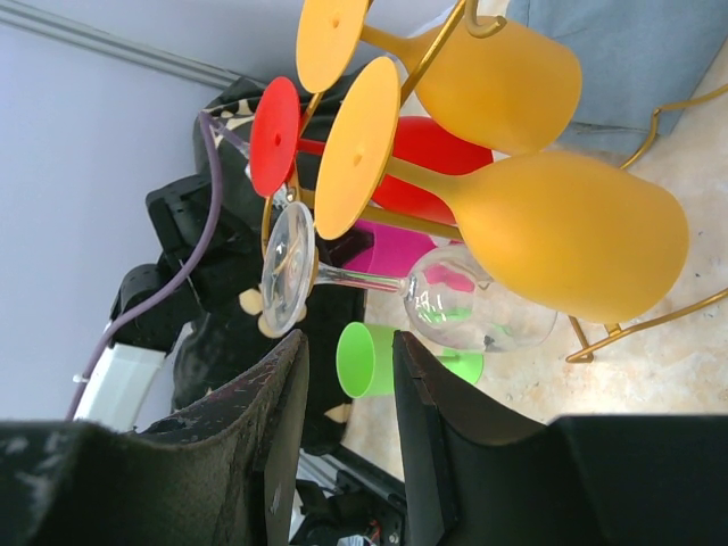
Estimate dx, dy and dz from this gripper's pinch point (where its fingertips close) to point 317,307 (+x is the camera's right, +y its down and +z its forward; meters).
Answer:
(-0.074, 0.033, 0.611)

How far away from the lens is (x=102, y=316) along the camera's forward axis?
0.80 meters

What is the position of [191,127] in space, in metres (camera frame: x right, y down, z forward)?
(-0.344, -0.297, 0.885)

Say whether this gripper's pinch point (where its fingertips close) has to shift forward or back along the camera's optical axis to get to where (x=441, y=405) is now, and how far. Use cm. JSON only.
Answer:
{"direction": "back", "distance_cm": 6.5}

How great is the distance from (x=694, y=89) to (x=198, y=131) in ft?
2.41

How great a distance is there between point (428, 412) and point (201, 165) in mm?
798

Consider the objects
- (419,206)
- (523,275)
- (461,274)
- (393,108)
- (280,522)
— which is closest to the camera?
(280,522)

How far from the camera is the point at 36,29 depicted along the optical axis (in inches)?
29.13

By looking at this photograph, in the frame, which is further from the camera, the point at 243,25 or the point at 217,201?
the point at 243,25

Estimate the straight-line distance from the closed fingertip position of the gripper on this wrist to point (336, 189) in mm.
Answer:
73

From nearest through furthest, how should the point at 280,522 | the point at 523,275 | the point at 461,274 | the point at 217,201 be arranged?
1. the point at 280,522
2. the point at 523,275
3. the point at 461,274
4. the point at 217,201

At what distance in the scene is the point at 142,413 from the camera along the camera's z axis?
835mm

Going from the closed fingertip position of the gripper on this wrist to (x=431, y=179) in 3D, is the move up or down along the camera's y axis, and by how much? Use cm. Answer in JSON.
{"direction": "up", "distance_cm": 6.4}

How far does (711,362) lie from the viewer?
355mm

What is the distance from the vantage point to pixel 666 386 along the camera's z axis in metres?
0.38

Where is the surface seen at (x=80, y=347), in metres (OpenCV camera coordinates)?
(-0.505, 0.126, 0.786)

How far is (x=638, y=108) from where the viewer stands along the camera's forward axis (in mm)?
396

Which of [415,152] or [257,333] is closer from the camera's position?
[415,152]

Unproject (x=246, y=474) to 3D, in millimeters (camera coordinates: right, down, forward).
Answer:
(-17, 28, 63)

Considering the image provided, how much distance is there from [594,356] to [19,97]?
3.081 ft

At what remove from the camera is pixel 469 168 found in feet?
1.09

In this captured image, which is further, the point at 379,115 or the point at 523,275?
the point at 523,275

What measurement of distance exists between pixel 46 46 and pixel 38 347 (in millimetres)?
517

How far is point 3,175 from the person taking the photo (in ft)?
2.39

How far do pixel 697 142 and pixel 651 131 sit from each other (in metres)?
0.04

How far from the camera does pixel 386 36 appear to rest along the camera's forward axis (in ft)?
0.82

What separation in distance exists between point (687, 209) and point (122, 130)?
2.875ft
